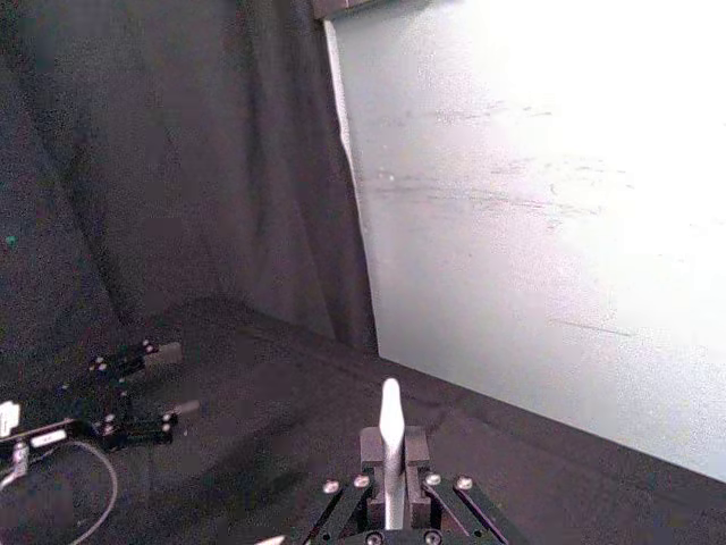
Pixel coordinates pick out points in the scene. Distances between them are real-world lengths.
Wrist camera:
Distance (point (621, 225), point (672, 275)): 3.7 inches.
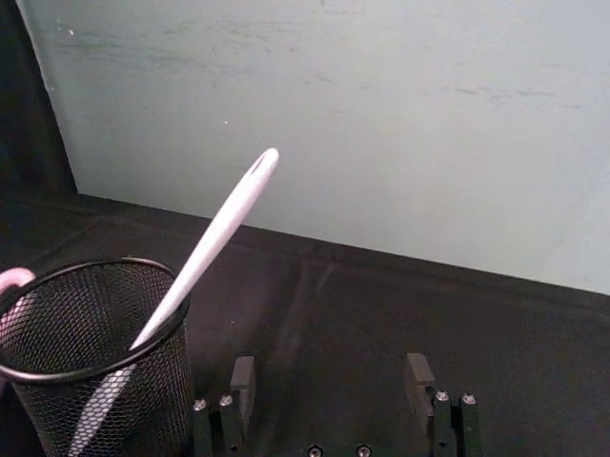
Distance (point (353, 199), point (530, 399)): 20.2 inches.
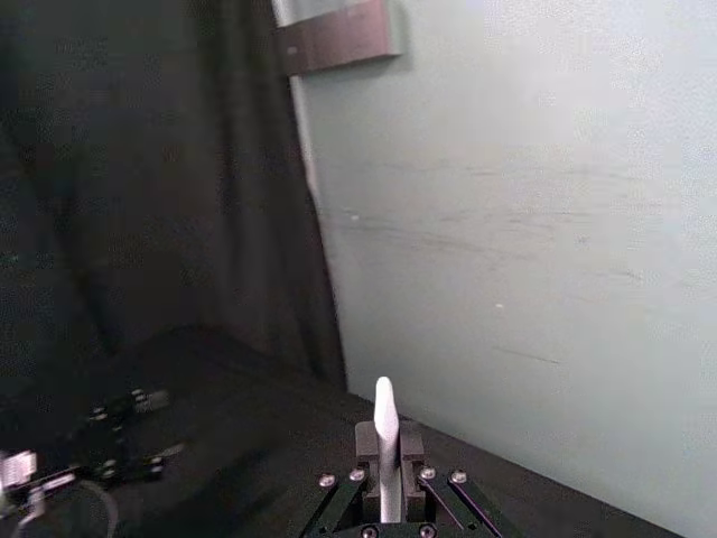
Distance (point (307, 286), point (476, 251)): 16.6 inches.
